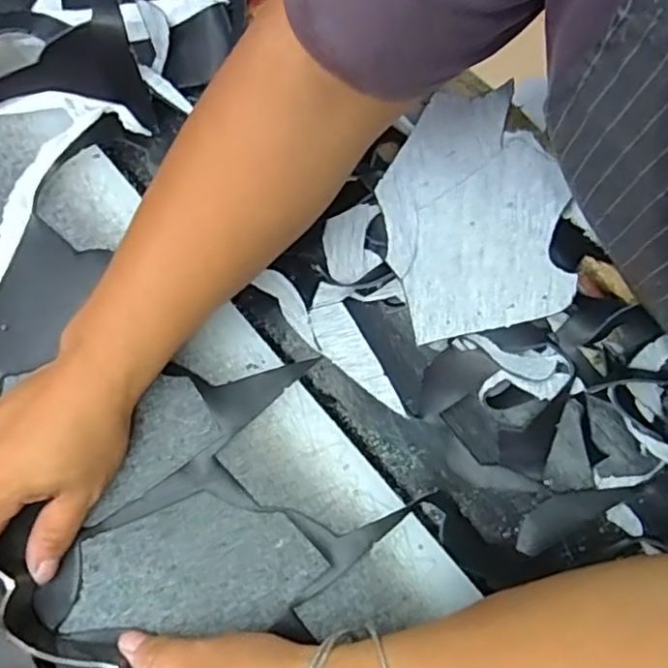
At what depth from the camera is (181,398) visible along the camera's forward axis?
1.279 feet

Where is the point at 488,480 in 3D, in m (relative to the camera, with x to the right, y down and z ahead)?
(0.100, 0.095, 0.402)

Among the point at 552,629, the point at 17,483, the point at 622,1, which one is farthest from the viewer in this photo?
the point at 17,483

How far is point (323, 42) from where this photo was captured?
11.56 inches

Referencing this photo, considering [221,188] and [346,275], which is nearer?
[221,188]

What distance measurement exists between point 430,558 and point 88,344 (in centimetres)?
22.8

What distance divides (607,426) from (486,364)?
83 mm

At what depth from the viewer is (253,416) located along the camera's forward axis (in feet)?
1.263

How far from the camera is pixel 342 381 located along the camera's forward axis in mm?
420

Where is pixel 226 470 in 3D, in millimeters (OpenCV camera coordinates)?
(-66, 83, 379)

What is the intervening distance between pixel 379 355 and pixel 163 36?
11.13 inches

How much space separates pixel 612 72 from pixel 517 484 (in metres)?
0.253

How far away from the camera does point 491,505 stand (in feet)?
1.306

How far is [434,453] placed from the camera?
408mm

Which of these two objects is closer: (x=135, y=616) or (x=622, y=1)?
(x=622, y=1)

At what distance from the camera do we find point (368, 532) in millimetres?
362

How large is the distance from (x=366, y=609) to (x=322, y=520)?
5.5 cm

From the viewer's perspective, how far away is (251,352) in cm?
39.7

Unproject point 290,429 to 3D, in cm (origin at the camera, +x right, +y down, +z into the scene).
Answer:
(-2.7, 5.9, 38.4)

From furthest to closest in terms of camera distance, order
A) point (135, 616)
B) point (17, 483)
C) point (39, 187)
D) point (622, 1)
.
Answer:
1. point (39, 187)
2. point (135, 616)
3. point (17, 483)
4. point (622, 1)

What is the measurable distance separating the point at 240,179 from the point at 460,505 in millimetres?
243

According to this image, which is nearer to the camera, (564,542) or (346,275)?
(564,542)

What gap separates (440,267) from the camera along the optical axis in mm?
399
